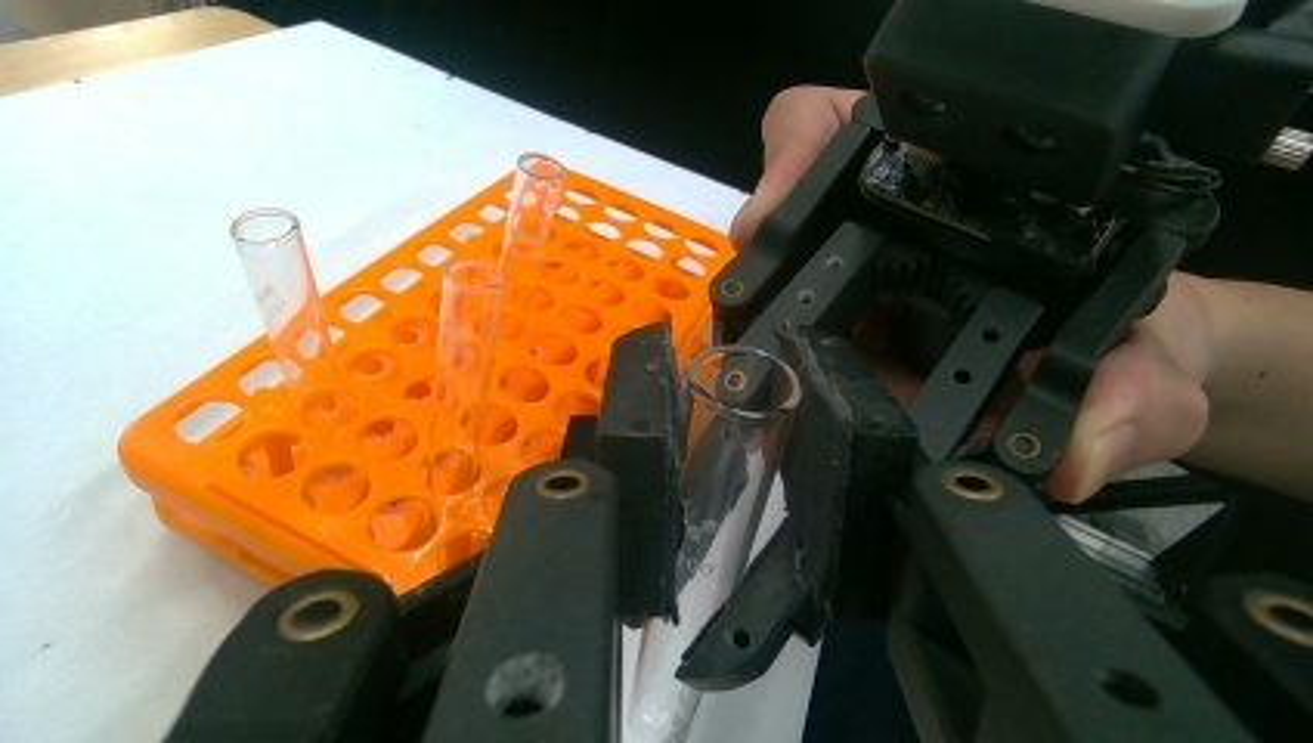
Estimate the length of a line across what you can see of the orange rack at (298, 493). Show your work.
True size ≈ 24.3 cm
Opposite edges: (213, 546), (699, 225)
Size in pixels = √((699 - 213)² + (546 - 225)²) = 582 px
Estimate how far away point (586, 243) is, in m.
0.312
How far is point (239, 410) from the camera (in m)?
0.202
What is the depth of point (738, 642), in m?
0.094
